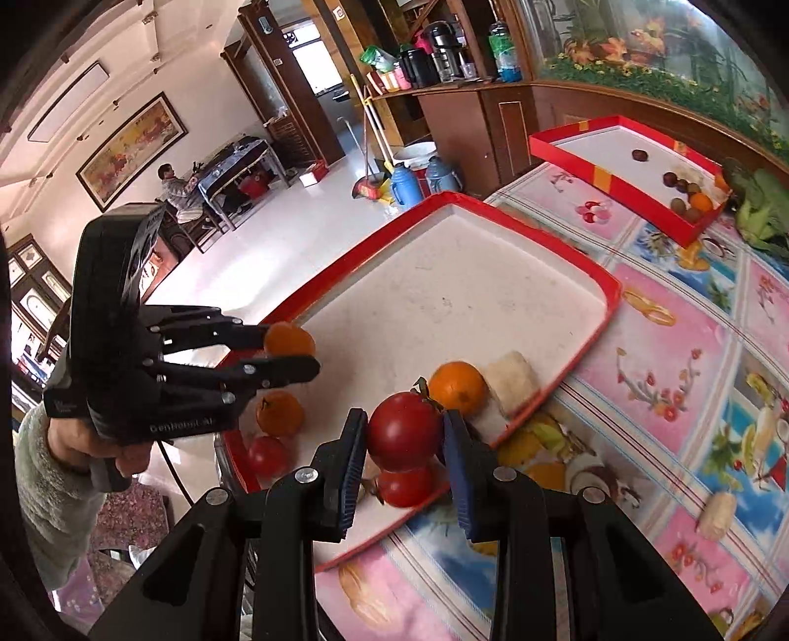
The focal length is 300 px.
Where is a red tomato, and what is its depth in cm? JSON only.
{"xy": [404, 430], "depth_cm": 10.9}
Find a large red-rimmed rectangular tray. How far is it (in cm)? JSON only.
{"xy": [456, 281], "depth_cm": 25.2}
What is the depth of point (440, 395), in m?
0.174
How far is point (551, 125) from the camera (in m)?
0.985
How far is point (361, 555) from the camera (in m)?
0.157
